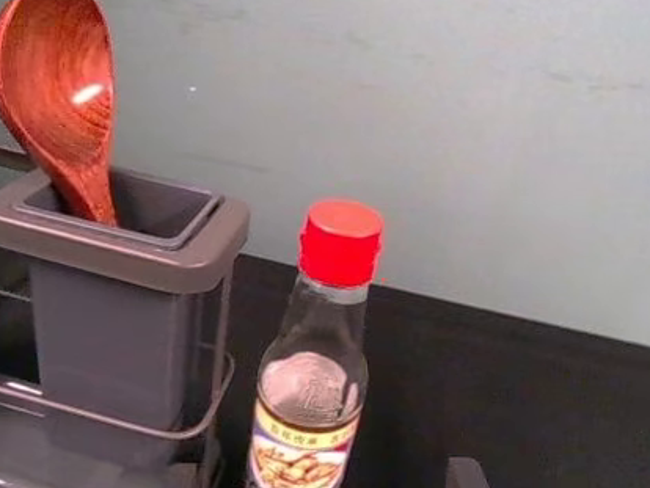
width of the red cap in scene - 0.029 metres
the red cap seen at x=341, y=236 → the bottle seen at x=314, y=371 length - 0.061 metres
